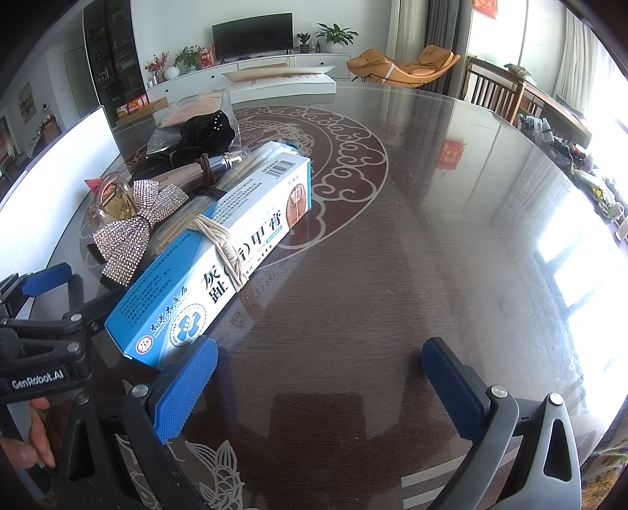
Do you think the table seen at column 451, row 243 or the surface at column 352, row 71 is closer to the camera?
the table seen at column 451, row 243
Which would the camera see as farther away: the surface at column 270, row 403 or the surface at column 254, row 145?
the surface at column 254, row 145
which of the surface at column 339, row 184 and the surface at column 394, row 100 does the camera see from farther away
the surface at column 394, row 100
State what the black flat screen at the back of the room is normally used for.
Watching shows and videos
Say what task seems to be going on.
Sorting or tidying items on a table
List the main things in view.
A glossy round table, a blue and white box with a band around it, a sparkly bow, a clear plastic container, gripper jaws, a television, potted plants, a tan lounge chair and curtains.
